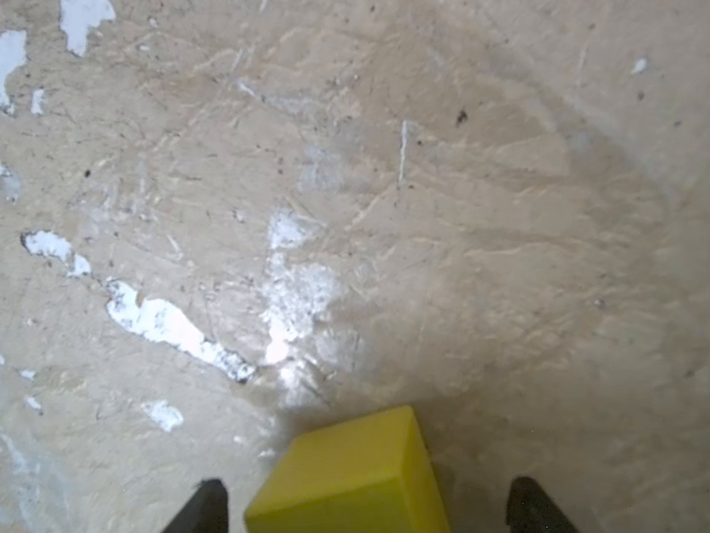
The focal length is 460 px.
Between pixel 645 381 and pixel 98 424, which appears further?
pixel 98 424

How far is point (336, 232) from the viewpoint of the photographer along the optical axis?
107 mm

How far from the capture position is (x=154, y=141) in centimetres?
11.5

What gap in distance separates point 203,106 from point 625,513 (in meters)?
0.13

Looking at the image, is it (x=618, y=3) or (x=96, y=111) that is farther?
(x=96, y=111)

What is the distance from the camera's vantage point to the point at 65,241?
0.399 ft

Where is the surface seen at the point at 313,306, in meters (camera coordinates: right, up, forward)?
(-0.010, -0.009, 0.110)

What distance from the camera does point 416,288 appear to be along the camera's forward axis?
0.10 meters

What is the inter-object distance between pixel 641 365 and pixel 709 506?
0.100 ft

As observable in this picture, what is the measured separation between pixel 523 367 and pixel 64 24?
13.7 centimetres

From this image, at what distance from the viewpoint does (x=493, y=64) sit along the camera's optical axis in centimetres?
9.8

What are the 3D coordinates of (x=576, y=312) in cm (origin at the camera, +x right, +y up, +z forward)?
(4.7, -0.9, 9.8)

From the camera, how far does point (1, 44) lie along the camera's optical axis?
0.12 meters

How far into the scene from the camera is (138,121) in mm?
115

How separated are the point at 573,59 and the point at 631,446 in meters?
0.08

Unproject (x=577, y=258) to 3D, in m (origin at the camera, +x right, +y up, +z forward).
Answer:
(0.047, 0.002, 0.097)

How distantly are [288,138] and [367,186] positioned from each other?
0.02m

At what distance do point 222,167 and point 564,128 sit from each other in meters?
0.08

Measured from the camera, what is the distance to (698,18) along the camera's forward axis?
89 millimetres

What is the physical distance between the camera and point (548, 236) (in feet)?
0.32

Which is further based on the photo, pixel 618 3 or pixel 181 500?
pixel 181 500
